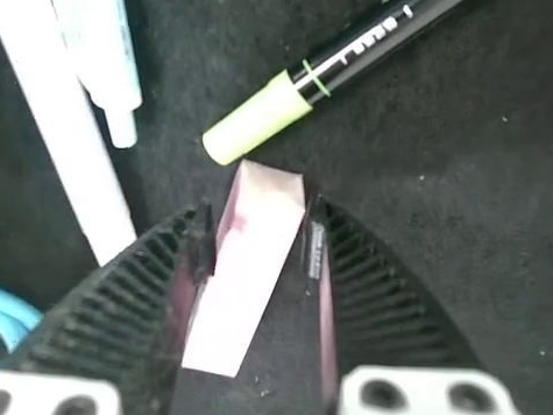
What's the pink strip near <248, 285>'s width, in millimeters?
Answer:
Just about 17 millimeters.
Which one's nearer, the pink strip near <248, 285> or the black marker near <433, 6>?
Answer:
Should be the black marker.
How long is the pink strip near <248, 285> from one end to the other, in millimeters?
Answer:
Estimated 61 millimeters.
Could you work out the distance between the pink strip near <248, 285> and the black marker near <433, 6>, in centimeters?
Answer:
Looks like 8.1 centimeters.
